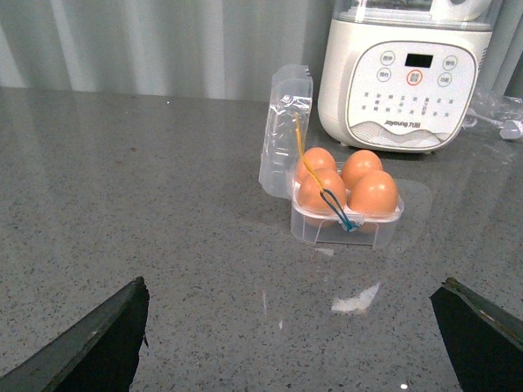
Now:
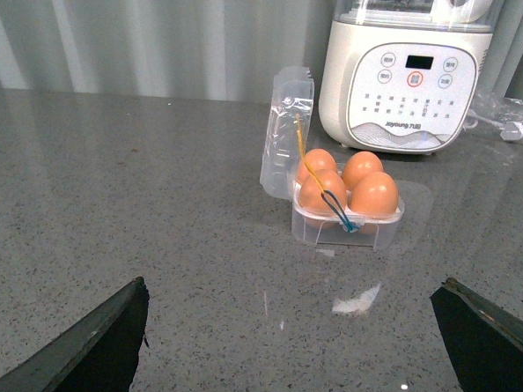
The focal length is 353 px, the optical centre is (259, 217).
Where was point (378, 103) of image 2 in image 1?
[377, 102]
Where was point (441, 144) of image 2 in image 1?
[440, 142]
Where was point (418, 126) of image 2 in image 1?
[418, 125]
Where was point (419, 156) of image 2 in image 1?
[418, 155]
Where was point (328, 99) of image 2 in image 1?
[328, 97]
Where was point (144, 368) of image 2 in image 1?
[143, 368]
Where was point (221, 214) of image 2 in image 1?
[220, 213]
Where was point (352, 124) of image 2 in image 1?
[351, 123]
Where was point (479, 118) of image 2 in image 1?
[478, 117]
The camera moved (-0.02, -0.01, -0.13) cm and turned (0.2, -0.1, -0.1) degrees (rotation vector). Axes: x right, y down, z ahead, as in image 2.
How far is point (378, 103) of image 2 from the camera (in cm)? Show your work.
Same point in image 1: (377, 102)
Lens distortion: small
Without the rotation = (377, 102) rotated by (-0.2, 0.1, 0.1) degrees = (378, 104)
Parallax in y = 104 - 103 = 1 px, too small to triangulate
Depth by eye ~ 44.6 cm
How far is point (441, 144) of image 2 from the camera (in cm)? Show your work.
Same point in image 1: (440, 142)
Lens distortion: small
Without the rotation = (440, 142) rotated by (-0.2, 0.1, 0.1) degrees = (441, 144)
Parallax in x = 441 - 441 = 0 px, too small to triangulate
Depth by eye ~ 46.6 cm
